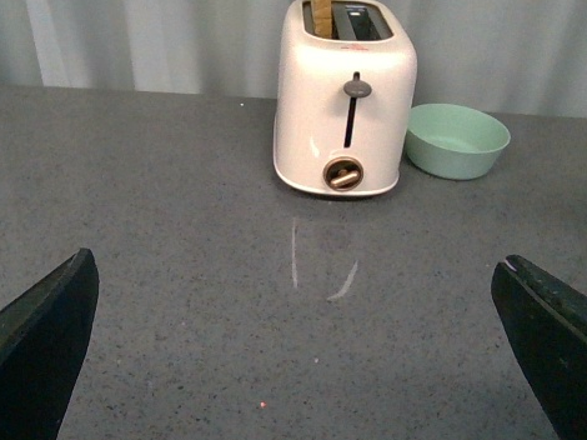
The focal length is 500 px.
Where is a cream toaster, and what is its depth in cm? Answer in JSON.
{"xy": [345, 86], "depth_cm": 43.8}
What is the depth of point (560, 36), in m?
0.667
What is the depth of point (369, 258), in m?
0.457
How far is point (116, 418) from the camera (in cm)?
32.0
